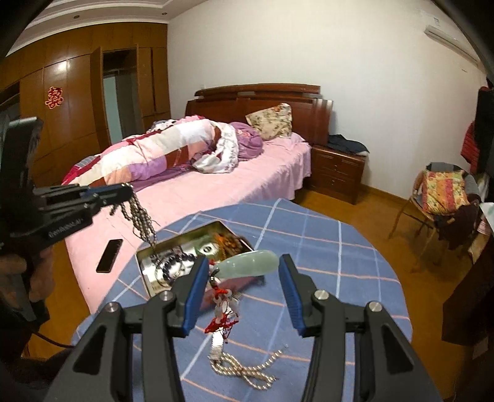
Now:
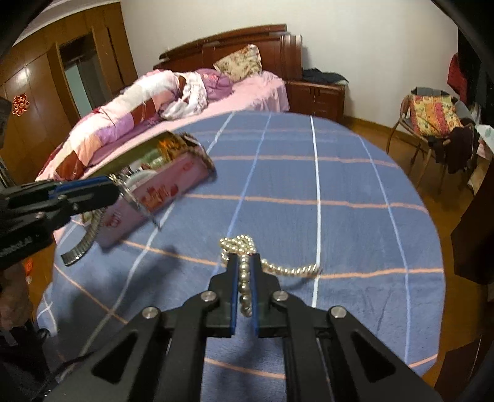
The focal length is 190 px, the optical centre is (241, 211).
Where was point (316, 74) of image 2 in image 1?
[340, 141]
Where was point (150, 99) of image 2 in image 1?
[186, 146]
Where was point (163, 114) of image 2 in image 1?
[195, 164]
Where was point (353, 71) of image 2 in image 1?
[375, 141]
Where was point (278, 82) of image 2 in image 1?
[305, 147]
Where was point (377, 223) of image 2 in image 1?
hidden
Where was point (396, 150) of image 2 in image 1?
[403, 222]
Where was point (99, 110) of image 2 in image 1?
[133, 142]
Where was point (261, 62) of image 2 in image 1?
[291, 123]
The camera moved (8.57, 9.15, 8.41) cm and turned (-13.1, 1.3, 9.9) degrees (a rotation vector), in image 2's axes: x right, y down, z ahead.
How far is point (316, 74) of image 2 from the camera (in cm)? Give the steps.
Match in image 1: (340, 141)
Lens distortion: too large to triangulate
Depth ≈ 133.1 cm
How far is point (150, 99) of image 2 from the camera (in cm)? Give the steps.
Match in image 1: (186, 146)
Lens distortion: too large to triangulate
Depth ≈ 85.7 cm
